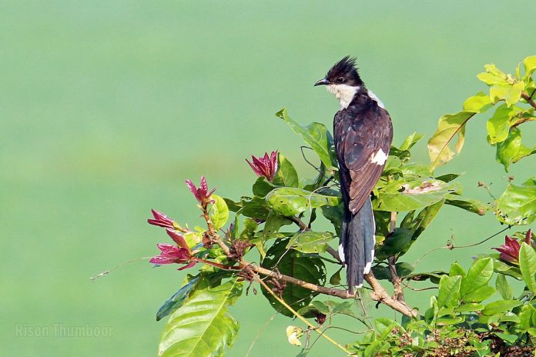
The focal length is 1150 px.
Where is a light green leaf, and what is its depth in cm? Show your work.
Pixel: (412, 194)
Opposite edges: (373, 201), (460, 186)
Apparent span = √((460 - 373)² + (201 - 186)²) = 88 px
Real span ≈ 10.9 cm
Depth = focal length · real span / apparent span = 1150 · 10.9 / 88 = 142.4 cm
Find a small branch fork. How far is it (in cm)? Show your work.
Pixel: (308, 285)
Opposite edges: (208, 236), (417, 313)
Apparent span = √((417 - 208)² + (313 - 236)²) = 223 px
Real span ≈ 27.0 cm
Depth = focal length · real span / apparent span = 1150 · 27.0 / 223 = 139.2 cm
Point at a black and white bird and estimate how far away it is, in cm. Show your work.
Pixel: (358, 162)
Opposite edges: (353, 58), (360, 285)
Apparent span = √((360 - 353)² + (285 - 58)²) = 227 px
Real span ≈ 36.1 cm
Depth = focal length · real span / apparent span = 1150 · 36.1 / 227 = 182.9 cm
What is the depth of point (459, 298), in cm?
128.4
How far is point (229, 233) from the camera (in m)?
1.400
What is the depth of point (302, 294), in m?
1.499
